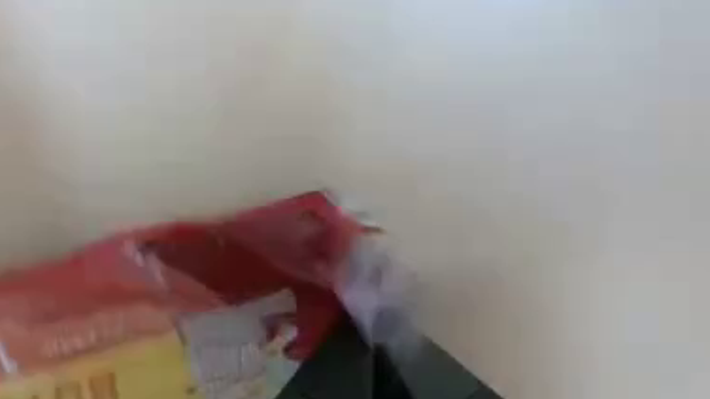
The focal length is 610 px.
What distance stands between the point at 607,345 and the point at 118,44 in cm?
11.6

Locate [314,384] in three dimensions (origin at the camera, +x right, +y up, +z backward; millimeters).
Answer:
(-5, -23, -74)

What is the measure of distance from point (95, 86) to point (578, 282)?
0.341 ft

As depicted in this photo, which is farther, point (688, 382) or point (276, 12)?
point (688, 382)

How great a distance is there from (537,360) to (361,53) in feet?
0.240

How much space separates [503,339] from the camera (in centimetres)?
13.0

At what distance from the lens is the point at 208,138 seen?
117 millimetres

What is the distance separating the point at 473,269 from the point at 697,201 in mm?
47

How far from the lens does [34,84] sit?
0.369 feet

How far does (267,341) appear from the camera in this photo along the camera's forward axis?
11.6 centimetres

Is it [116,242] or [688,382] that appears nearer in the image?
[116,242]

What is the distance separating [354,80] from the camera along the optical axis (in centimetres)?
11.8

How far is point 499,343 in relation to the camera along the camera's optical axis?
13.0 cm

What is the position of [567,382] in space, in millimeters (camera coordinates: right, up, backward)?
(45, -39, -133)

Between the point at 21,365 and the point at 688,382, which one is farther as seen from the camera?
the point at 688,382

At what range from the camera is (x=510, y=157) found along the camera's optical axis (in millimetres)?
124

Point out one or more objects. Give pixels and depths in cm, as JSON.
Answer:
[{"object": "red popcorn bag", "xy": [16, 382], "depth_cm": 11.1}]

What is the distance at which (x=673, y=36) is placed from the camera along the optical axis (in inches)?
4.84
